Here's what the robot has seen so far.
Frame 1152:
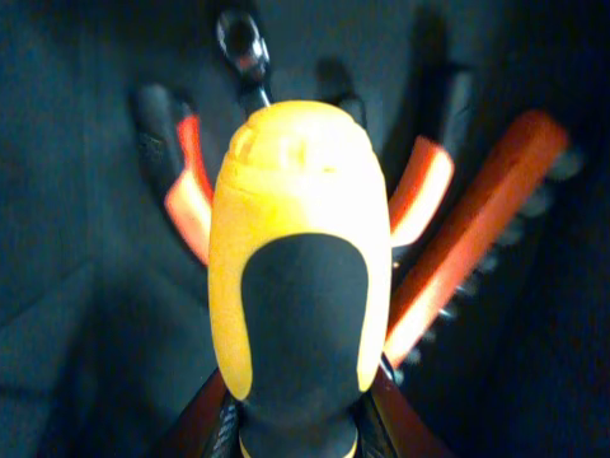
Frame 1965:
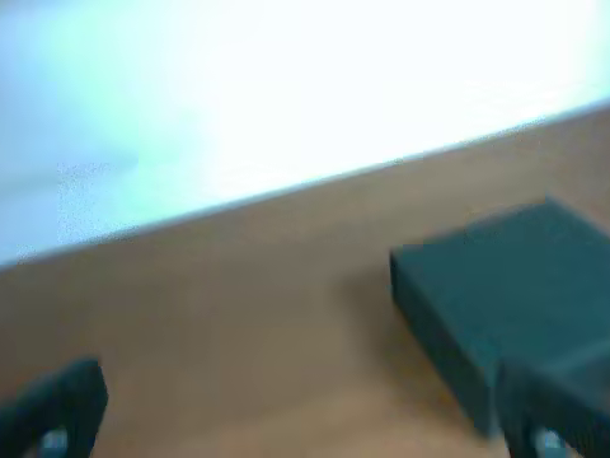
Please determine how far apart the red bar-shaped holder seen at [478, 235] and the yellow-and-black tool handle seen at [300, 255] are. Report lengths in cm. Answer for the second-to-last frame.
10.9 cm
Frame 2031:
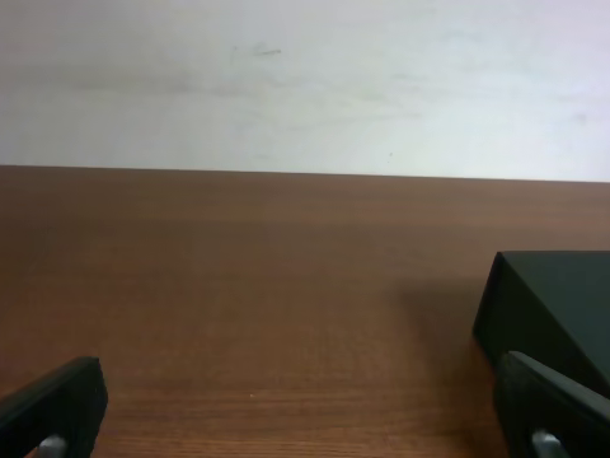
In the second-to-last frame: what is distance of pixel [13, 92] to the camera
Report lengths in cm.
Approximately 57.4 cm.
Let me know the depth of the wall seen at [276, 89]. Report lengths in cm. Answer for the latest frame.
I'd say 56.7 cm.
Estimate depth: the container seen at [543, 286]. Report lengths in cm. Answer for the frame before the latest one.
The depth is 37.3 cm.
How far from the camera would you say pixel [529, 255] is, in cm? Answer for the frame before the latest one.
Pixel [529, 255] sits about 40.8 cm away.
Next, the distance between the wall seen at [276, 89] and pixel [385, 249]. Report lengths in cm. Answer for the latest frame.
About 27.3 cm apart.
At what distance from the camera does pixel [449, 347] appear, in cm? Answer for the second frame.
36.8 cm, roughly.
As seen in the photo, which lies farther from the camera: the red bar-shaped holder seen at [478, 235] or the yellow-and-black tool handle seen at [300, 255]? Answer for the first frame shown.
The red bar-shaped holder is further.
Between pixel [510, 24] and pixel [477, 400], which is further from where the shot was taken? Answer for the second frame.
I think pixel [510, 24].
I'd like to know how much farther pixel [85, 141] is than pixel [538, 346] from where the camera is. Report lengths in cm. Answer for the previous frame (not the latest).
Approximately 30.6 cm.
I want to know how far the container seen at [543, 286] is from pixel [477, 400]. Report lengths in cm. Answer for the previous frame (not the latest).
The distance is about 11.9 cm.
